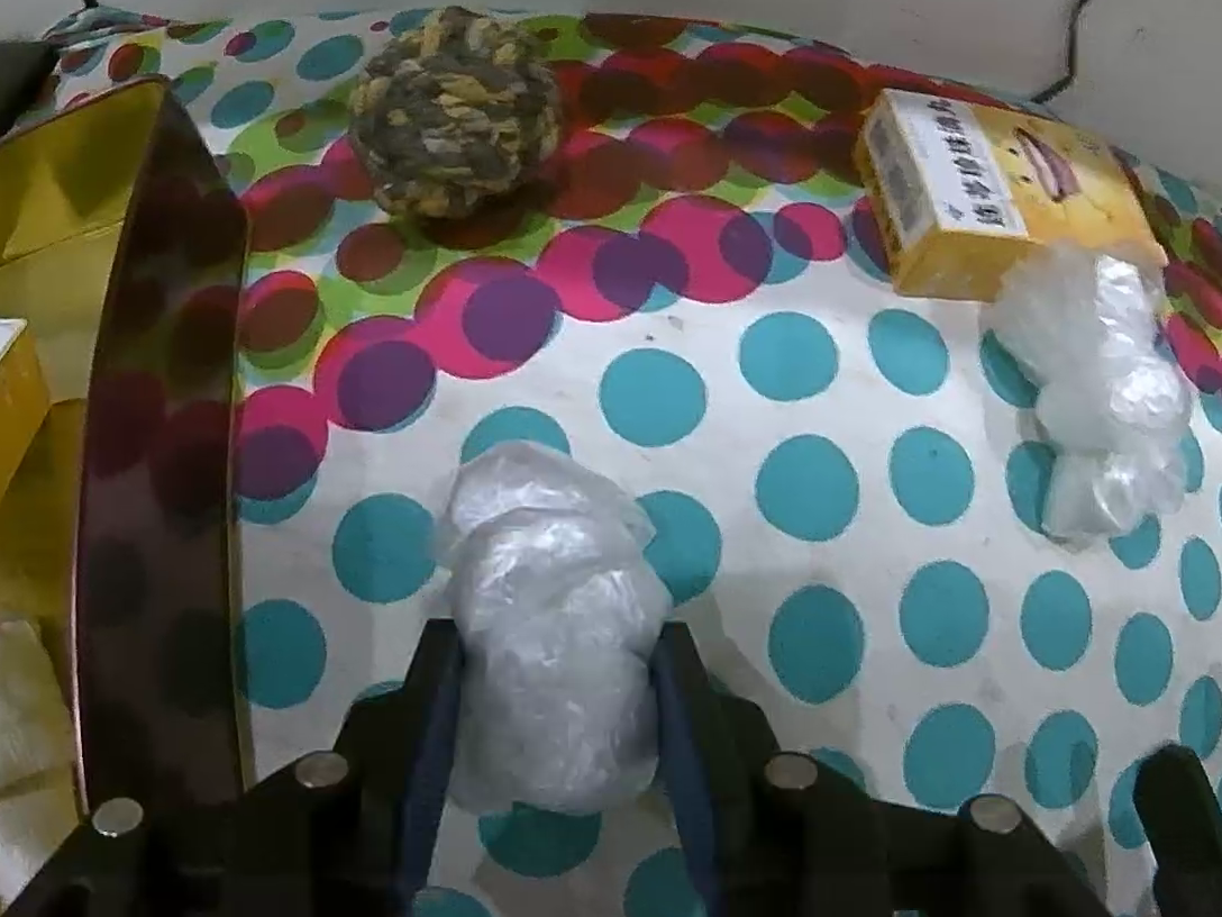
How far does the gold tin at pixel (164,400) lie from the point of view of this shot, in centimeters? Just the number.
12.6
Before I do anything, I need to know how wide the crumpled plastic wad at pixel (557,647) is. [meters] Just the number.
0.035
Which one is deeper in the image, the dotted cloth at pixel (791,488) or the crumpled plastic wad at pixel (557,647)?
dotted cloth
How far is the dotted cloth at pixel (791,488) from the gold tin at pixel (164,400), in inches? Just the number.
5.3
